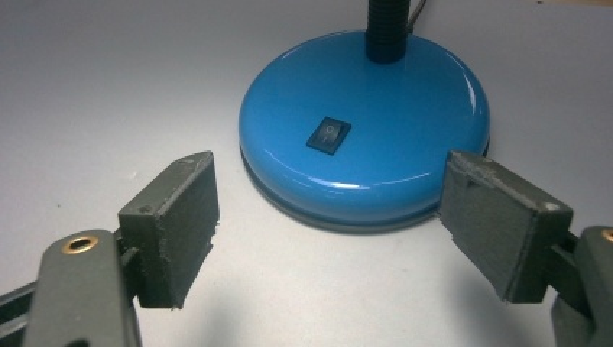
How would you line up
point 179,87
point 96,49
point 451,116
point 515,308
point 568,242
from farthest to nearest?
point 96,49, point 179,87, point 451,116, point 515,308, point 568,242

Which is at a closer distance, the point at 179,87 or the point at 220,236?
the point at 220,236

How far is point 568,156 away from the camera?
16.4cm

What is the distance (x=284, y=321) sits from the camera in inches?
5.29

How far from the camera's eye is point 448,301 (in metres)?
0.13

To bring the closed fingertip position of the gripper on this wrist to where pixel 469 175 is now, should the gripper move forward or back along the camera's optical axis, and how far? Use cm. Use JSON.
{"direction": "back", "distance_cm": 2.6}

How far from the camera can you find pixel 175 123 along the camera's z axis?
0.709ft

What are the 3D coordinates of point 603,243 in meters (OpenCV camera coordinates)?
(0.059, 0.014, 0.062)

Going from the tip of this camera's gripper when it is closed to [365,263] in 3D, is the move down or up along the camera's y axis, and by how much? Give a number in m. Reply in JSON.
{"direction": "down", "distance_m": 0.035}

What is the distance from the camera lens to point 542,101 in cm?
18.8

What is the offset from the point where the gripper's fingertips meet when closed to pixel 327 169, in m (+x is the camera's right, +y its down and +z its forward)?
(0.001, -0.008, 0.037)

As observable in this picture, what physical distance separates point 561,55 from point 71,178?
330 millimetres

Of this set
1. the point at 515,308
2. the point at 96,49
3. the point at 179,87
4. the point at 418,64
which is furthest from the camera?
the point at 96,49

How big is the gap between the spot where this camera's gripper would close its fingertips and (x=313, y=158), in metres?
0.04

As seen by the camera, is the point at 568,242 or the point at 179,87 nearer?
the point at 568,242

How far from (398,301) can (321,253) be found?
3.9cm

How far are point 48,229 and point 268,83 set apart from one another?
15.0cm

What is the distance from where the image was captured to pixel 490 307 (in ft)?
0.42

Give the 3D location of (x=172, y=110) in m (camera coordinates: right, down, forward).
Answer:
(-0.095, -0.045, 0.225)

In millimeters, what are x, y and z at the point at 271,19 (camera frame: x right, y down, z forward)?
(-31, -138, 281)

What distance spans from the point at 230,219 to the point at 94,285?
113 millimetres

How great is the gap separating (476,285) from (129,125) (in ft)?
0.76

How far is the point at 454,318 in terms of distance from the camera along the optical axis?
5.00 inches

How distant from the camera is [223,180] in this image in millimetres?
182

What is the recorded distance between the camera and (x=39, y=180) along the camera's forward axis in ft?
0.65

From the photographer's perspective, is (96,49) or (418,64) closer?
(418,64)
